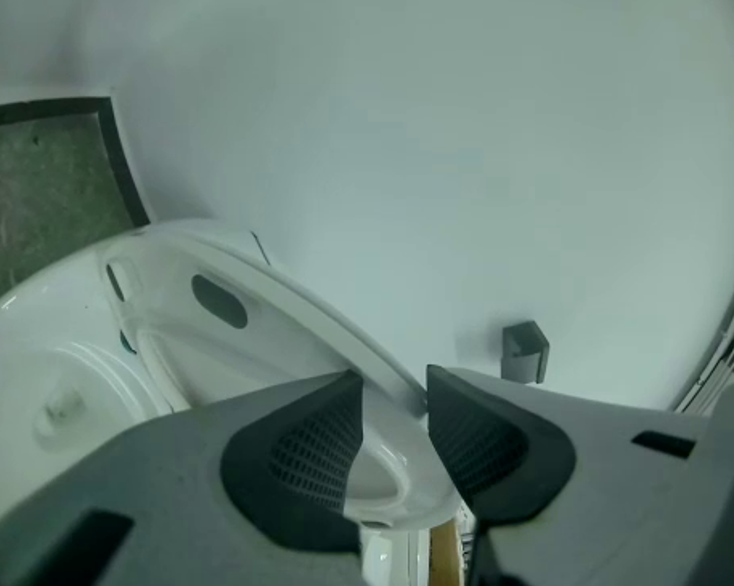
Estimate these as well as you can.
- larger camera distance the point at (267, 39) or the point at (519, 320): the point at (519, 320)
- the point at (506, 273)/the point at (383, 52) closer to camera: the point at (383, 52)
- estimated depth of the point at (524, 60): 28.0 centimetres
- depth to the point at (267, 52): 33.3 centimetres
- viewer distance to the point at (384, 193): 47.7 centimetres
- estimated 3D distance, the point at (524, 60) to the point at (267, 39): 52.3 centimetres
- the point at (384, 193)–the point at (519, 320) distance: 50.9 centimetres
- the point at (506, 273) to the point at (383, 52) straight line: 56.3 centimetres
